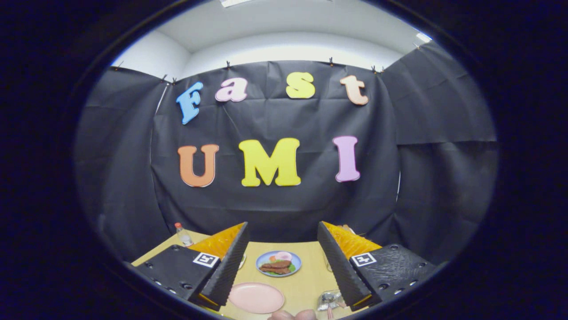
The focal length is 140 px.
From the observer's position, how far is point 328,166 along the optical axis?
79.2 centimetres

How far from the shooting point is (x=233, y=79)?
76.4 cm

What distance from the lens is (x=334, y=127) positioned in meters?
0.796

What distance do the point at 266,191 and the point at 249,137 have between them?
361 millimetres

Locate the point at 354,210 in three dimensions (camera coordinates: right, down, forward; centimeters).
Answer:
(42.9, 35.4, 80.7)

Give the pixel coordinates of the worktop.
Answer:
[306,284]

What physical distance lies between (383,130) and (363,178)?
38.9cm

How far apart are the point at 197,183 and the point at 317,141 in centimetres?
78.5

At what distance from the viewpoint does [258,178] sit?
789 millimetres

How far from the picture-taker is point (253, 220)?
77.7 cm

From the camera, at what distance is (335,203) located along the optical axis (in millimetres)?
798

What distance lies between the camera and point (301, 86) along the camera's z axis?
0.787 m

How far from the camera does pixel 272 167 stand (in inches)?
31.03

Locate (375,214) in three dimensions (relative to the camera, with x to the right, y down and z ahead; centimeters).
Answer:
(59.7, 40.4, 77.8)

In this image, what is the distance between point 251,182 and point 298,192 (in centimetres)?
27.6
